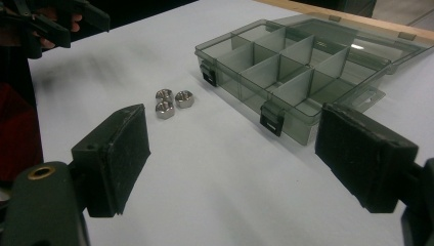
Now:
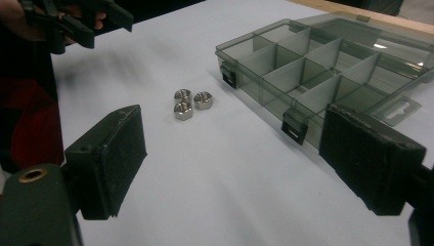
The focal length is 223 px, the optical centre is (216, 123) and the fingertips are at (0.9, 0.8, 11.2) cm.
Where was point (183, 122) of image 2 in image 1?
[165, 121]
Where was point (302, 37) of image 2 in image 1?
[278, 36]
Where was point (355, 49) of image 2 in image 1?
[328, 46]
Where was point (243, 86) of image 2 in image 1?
[223, 84]
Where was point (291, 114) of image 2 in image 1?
[267, 107]
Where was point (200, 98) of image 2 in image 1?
[181, 97]
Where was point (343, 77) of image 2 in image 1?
[316, 71]
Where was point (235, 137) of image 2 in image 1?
[216, 133]
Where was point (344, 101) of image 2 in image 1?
[319, 95]
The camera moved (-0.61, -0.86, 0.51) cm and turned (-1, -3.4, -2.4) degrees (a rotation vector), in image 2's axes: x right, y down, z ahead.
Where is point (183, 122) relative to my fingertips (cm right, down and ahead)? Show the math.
Same point in image 1: (165, 121)
Lens distortion: small
Corrected for the turn = (165, 121) rotated by (1, 3.4, 2.4) degrees = (179, 115)
Parallax in y = 115 - 122 = -7 px, too small to triangulate
Depth ≈ 26.6 cm
Right of the camera = (x - centre x) * depth / focal length = (183 - 216) * 26.6 / 223 = -3.9 cm
Down from the camera = (y - centre y) * depth / focal length = (122 - 123) * 26.6 / 223 = -0.1 cm
From the fingertips = (right, down, depth) - fingertips = (-3.9, -0.1, 26.6) - (0.9, 0.8, 11.2) = (-4.8, -0.9, 15.4) cm
Between the fingers? no
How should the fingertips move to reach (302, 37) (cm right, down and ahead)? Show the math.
Same point in image 1: (278, 36)
Lens distortion: small
Corrected for the turn = (278, 36) rotated by (1, 3.4, 2.4) degrees = (297, 33)
Parallax in x = 297 - 302 = -5 px, too small to triangulate
Depth ≈ 30.8 cm
Right of the camera ≈ 12.0 cm
Down from the camera ≈ -12.0 cm
From the fingertips = (right, down, depth) - fingertips = (12.0, -12.0, 30.8) - (0.9, 0.8, 11.2) = (11.1, -12.8, 19.6) cm
Between the fingers? no
